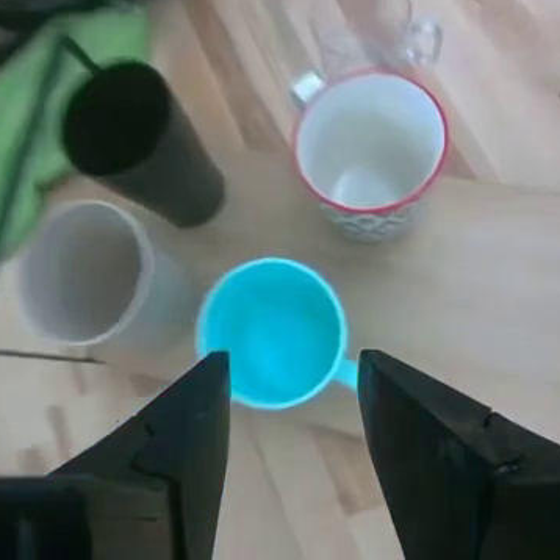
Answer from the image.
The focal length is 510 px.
Operator: If the camera image were accidentally flipped horizontally twice, which side of the gripper would the black cup located at column 158, row 177 be on, left or right?
Robot: left
Operator: If the robot turned its wrist camera as little as possible so that the black cup located at column 158, row 177 ended up dead centre, would it turn left or right?
Robot: left
Operator: Which way would a fan aimed from the white mug located at column 107, row 293 at the blue mug located at column 272, row 315 push the air, left or right as seen by the camera?
Robot: right
Operator: Along the image's horizontal, which way should someone push the white mug located at column 107, row 293 to move it toward the blue mug located at column 272, row 315, right or left?
Robot: right
